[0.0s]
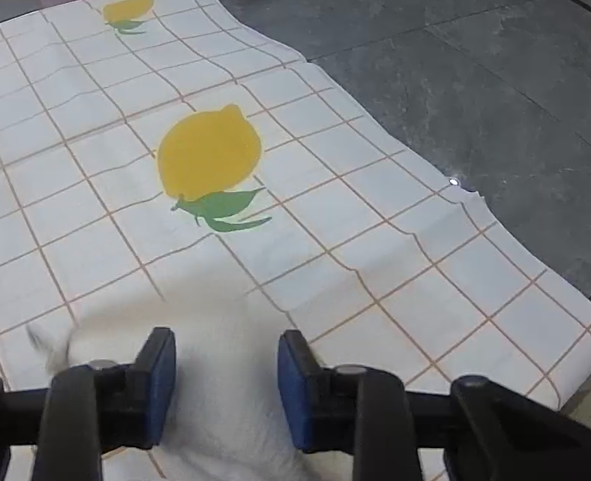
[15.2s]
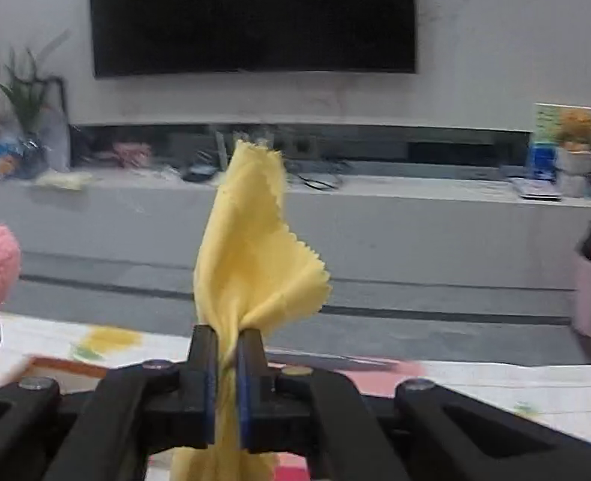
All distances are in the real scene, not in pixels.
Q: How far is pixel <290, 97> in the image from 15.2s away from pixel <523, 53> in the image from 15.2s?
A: I'd say 85.1 cm.
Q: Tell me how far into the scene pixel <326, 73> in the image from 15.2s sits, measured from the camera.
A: Somewhere near 191.2 cm.
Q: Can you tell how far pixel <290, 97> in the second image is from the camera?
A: Maybe 196.8 cm.
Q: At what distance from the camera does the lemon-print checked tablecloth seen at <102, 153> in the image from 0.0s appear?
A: Roughly 36.7 cm.
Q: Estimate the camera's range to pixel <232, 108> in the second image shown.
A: Close to 201.9 cm.
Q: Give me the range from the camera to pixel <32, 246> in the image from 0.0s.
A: Looks like 31.2 cm.
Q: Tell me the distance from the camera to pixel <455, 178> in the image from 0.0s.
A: Around 101.0 cm.
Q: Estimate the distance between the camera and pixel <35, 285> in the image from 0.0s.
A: Estimated at 29.5 cm.
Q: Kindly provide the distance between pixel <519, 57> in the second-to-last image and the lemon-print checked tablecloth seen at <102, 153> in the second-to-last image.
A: About 127.5 cm apart.
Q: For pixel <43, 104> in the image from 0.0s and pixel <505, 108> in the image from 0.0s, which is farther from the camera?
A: That's pixel <505, 108> in the image from 0.0s.
